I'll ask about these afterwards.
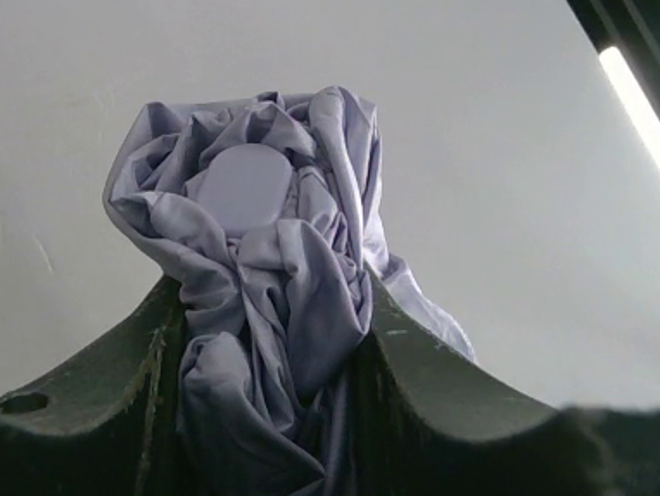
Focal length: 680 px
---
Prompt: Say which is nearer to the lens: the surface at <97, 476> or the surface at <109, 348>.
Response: the surface at <97, 476>

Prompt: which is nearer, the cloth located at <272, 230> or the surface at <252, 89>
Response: the cloth located at <272, 230>

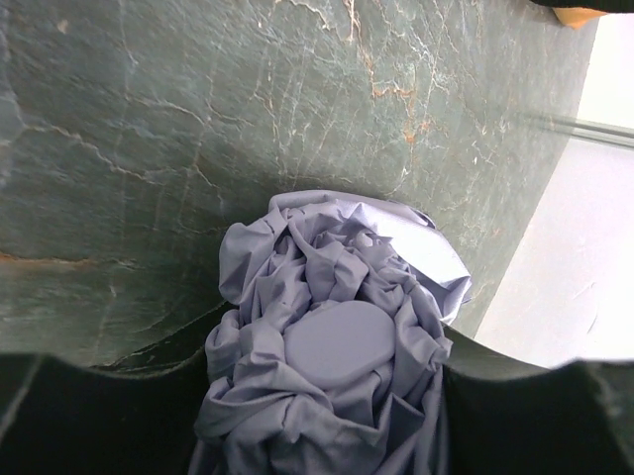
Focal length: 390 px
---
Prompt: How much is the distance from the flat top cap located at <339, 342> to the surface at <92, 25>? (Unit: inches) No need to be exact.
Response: approximately 3 inches

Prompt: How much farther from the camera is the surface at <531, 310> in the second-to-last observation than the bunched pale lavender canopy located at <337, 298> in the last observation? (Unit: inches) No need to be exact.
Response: 31 inches

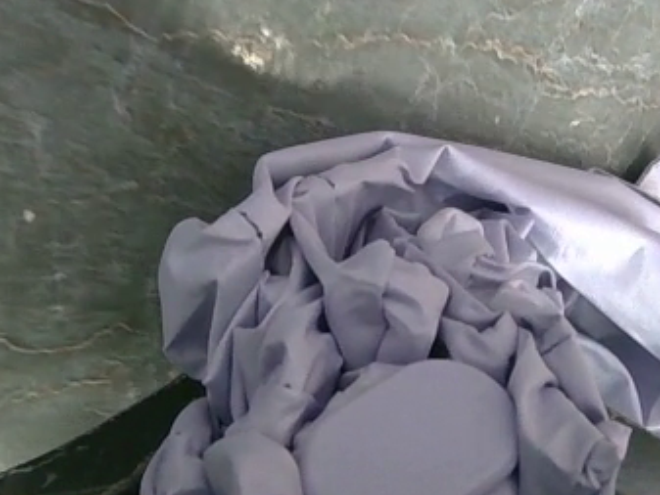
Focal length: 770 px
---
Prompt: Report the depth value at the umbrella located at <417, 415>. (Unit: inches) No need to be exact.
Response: approximately 4 inches

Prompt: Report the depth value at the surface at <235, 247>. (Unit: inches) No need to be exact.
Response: approximately 4 inches

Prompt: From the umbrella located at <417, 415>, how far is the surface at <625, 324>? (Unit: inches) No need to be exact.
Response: approximately 4 inches

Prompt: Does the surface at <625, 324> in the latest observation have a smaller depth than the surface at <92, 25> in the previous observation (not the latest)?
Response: no

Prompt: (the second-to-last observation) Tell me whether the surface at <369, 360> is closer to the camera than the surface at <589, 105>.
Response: yes

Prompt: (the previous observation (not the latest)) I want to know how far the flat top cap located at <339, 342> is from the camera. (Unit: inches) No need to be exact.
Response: approximately 3 inches

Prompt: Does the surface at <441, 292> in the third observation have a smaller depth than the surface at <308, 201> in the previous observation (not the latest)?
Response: yes

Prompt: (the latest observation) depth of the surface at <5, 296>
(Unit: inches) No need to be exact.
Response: approximately 5 inches

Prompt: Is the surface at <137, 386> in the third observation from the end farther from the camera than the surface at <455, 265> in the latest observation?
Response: no

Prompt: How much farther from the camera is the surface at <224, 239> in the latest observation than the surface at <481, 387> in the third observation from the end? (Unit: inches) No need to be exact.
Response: 1 inch

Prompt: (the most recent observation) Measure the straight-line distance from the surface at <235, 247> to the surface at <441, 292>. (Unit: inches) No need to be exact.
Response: approximately 1 inch

